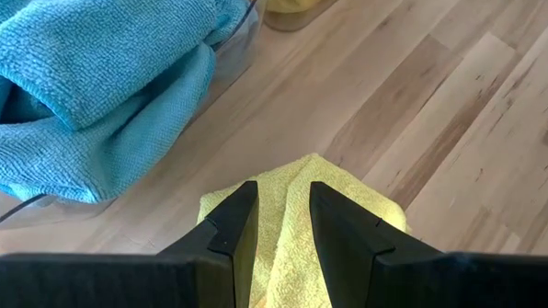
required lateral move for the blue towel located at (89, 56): left
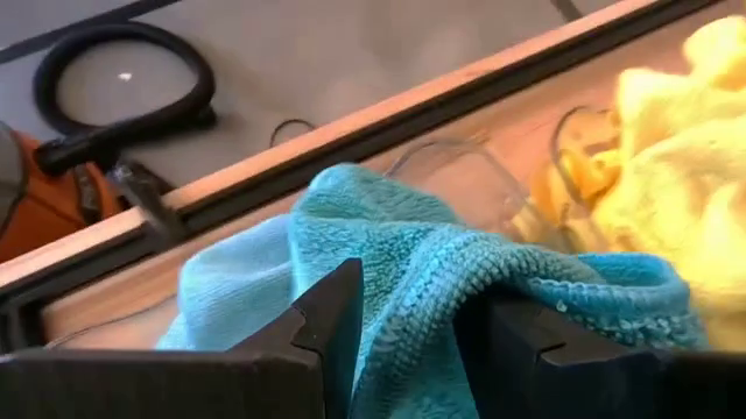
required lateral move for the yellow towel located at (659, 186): right
